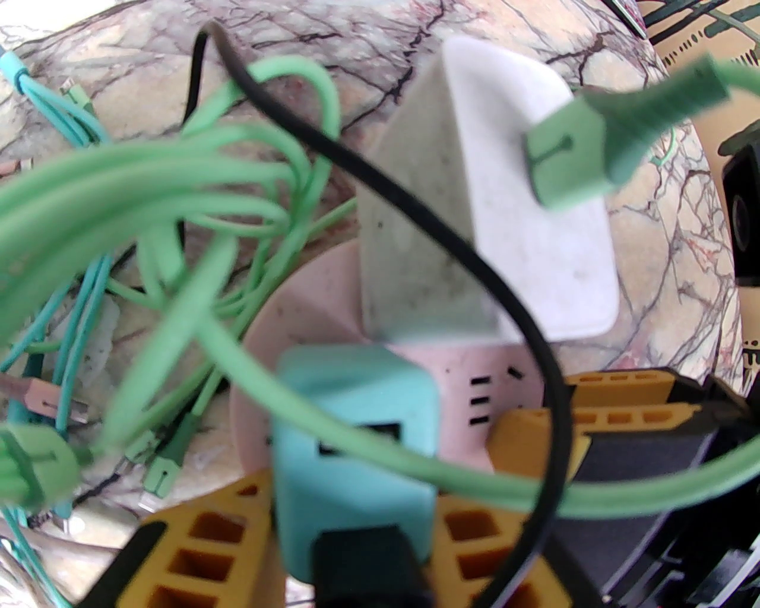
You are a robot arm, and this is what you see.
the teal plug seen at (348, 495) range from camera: 2 inches
